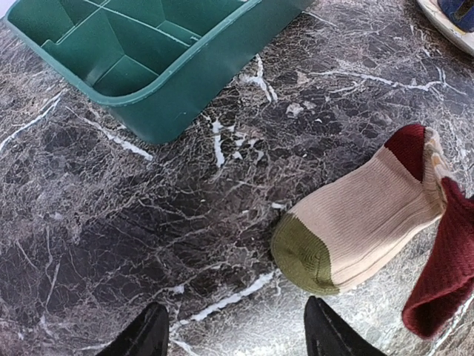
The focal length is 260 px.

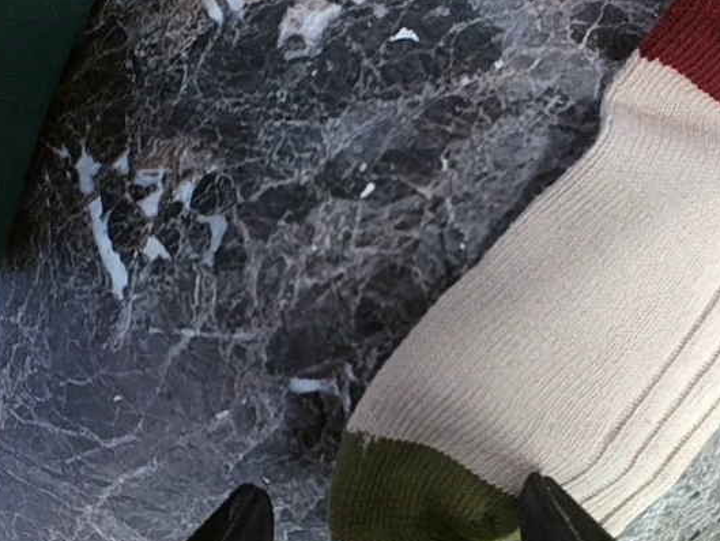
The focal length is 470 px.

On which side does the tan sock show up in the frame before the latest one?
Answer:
Right
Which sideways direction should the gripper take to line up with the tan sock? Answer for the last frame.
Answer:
Right
